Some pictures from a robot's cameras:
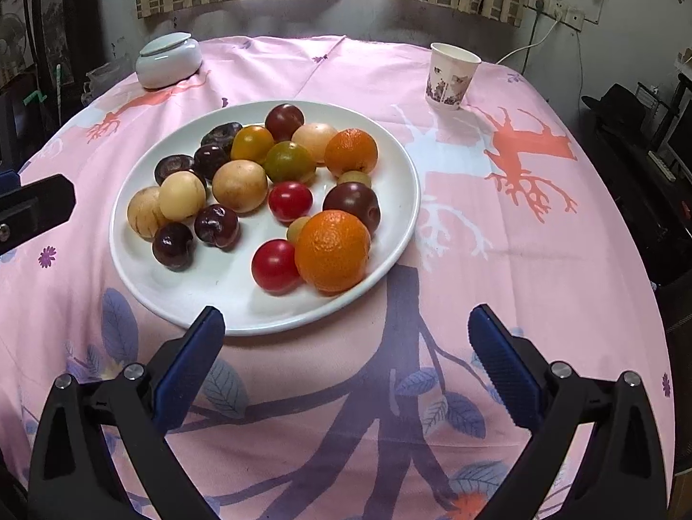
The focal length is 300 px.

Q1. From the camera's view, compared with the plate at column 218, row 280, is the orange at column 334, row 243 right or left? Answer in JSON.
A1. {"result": "right"}

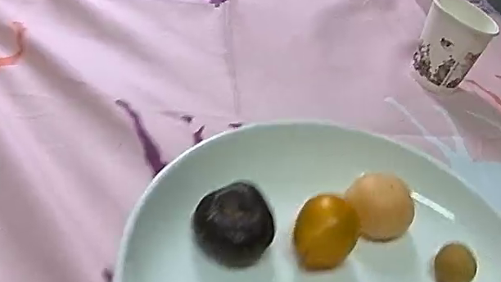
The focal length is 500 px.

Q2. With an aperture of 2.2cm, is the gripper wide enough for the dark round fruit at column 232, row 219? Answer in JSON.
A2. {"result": false}

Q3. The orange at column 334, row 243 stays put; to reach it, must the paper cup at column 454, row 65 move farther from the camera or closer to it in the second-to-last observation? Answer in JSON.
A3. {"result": "closer"}

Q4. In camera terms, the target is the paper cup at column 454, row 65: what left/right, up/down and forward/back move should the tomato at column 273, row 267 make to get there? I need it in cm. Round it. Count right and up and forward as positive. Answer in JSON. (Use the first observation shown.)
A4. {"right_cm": 18, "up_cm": 23, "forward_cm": 15}

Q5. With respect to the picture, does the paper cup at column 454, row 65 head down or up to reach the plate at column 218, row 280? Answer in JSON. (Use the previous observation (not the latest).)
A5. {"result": "down"}

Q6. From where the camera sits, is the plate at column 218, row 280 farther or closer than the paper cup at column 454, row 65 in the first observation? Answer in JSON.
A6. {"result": "closer"}

